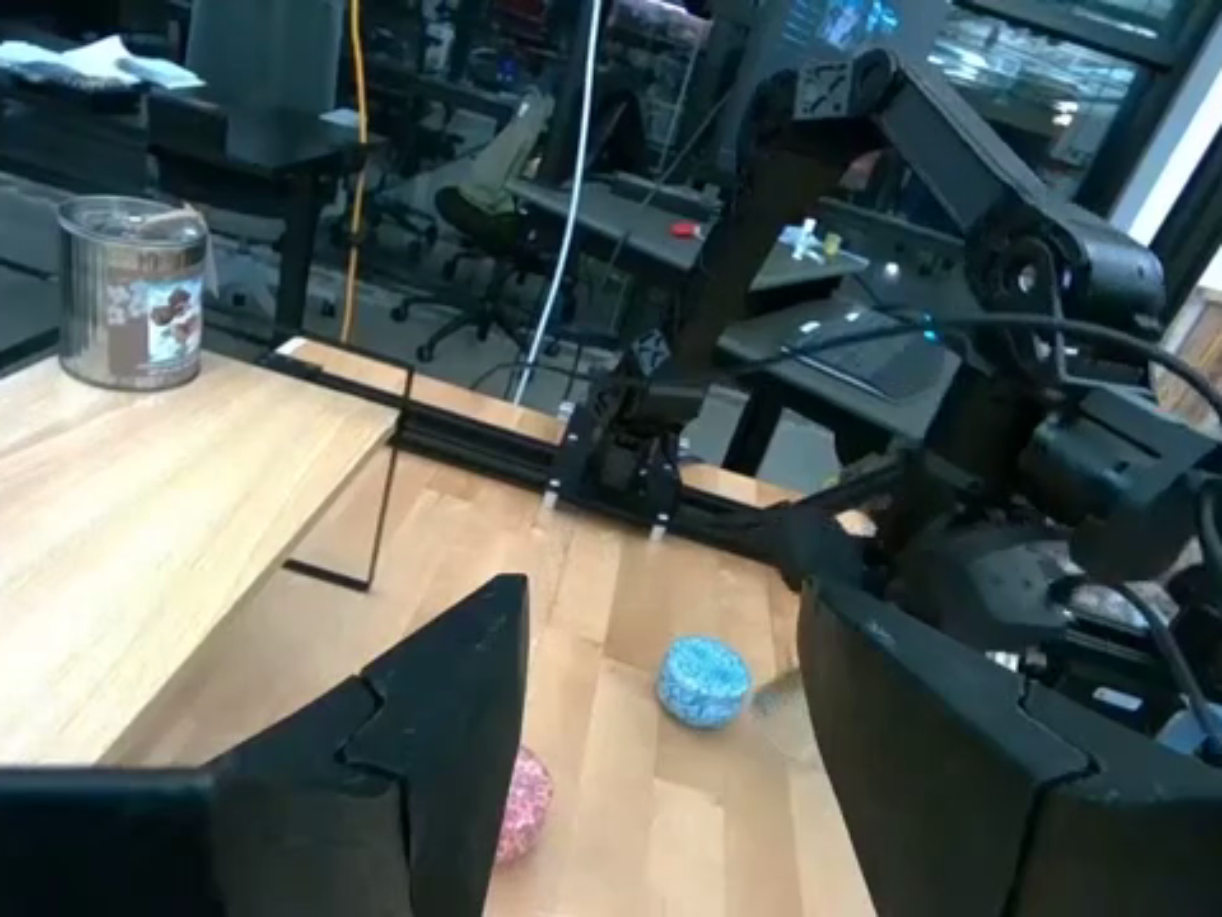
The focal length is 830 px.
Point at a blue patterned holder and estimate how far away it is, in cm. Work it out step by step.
Location: (706, 683)
Edge pixels: (664, 665), (743, 701)
Span in pixels = √((743 - 664)² + (701 - 665)²) = 87 px
Real span ≈ 5.8 cm
Depth = focal length · real span / span in pixels = 830 · 5.8 / 87 = 55.3 cm
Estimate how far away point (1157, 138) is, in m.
3.263
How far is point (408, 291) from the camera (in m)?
3.471
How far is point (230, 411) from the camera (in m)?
0.489
